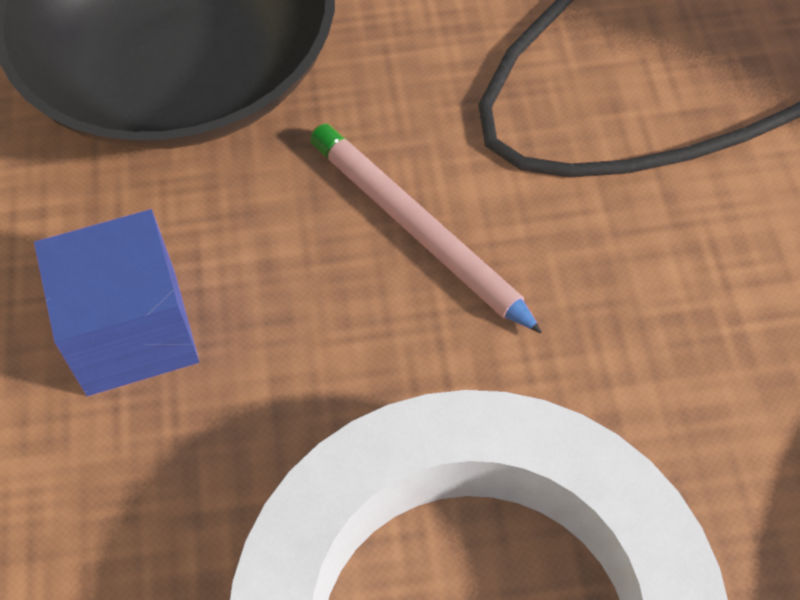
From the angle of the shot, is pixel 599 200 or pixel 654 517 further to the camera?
pixel 599 200

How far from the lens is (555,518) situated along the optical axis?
0.30 metres

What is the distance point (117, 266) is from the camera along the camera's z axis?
0.994ft

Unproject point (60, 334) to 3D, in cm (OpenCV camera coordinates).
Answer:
(-8.6, 0.9, 29.3)

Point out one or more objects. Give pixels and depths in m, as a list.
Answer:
- block (115, 303): 0.297 m

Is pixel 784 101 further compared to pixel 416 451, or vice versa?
pixel 784 101

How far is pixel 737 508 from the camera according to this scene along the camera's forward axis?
29.9 cm

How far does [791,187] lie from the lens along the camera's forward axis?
349 mm

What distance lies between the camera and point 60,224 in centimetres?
34.9

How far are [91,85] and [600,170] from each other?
0.533ft

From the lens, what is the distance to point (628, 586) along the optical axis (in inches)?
10.88

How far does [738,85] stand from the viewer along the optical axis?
37.0cm

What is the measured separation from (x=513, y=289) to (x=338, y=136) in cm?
7.4

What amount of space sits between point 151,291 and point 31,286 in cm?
5.8

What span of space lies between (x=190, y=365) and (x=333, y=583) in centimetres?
7.5

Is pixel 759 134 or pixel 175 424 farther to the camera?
pixel 759 134

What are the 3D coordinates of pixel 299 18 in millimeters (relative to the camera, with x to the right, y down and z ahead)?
(-32, -90, 371)

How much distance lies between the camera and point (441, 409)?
0.948ft
